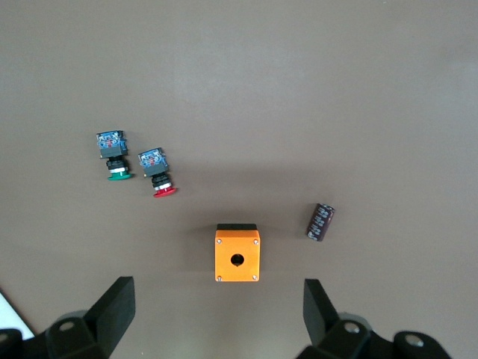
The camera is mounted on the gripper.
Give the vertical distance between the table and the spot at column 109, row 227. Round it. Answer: 0 cm
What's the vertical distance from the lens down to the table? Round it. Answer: 49 cm
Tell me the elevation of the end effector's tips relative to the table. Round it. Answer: 34 cm
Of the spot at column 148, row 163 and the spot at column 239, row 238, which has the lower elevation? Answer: the spot at column 148, row 163
